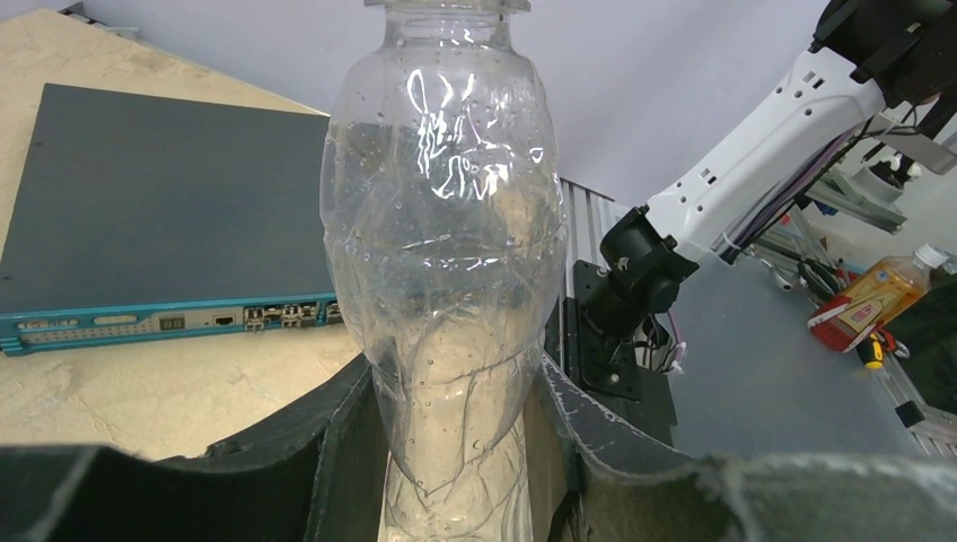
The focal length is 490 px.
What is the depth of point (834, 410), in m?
0.63
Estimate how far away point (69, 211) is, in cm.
38.0
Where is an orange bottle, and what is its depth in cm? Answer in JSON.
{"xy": [888, 288], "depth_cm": 66.3}
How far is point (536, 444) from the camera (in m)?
0.10
